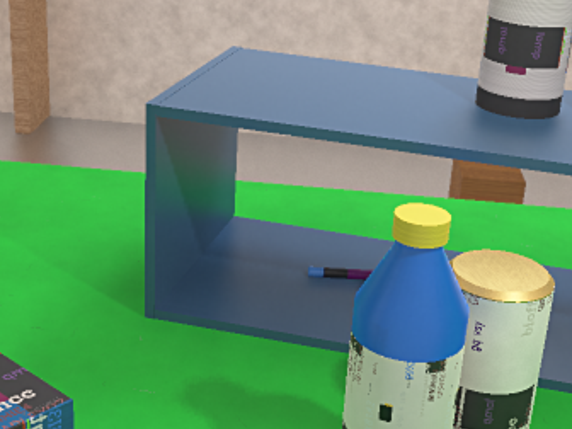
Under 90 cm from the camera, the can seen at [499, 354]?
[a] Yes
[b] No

[a]

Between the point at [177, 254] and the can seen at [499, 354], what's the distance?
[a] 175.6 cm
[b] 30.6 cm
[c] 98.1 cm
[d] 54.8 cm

[b]

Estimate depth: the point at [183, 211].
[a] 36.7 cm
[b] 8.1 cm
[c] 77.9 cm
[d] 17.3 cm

[c]

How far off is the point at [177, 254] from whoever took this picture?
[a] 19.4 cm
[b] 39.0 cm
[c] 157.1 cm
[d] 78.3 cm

[d]

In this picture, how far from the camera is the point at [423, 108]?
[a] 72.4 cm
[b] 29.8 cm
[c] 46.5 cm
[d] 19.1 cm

[a]

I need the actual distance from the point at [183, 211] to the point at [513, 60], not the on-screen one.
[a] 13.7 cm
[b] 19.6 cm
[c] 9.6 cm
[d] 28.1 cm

[d]

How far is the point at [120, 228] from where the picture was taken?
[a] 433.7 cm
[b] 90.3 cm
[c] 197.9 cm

[b]

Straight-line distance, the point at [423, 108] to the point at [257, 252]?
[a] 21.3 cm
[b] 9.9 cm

[a]

